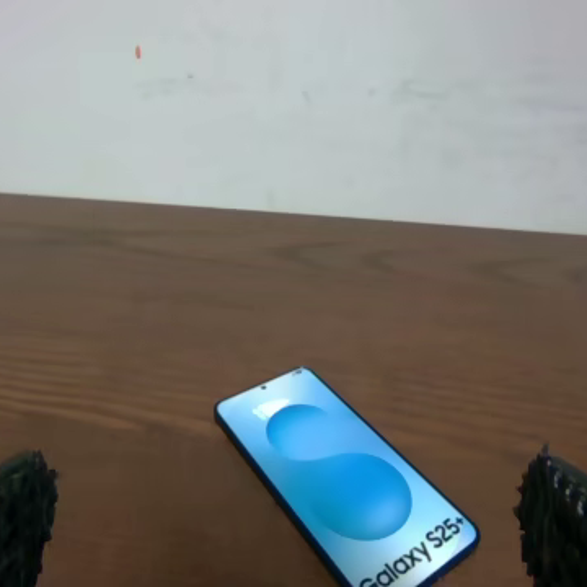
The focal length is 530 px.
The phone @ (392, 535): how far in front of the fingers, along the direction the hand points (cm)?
Roughly 11.2 cm

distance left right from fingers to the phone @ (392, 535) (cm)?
5.0 cm to the right

